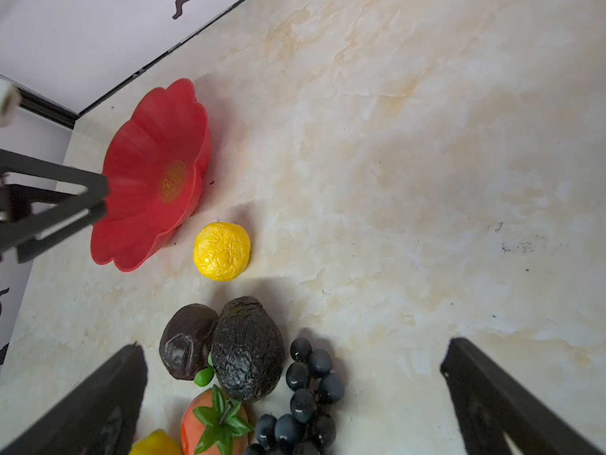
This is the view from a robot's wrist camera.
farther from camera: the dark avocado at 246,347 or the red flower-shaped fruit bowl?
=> the red flower-shaped fruit bowl
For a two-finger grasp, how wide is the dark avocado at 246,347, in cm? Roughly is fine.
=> 6 centimeters
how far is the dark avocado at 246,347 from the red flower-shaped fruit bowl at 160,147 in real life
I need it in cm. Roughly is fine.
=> 31 centimeters
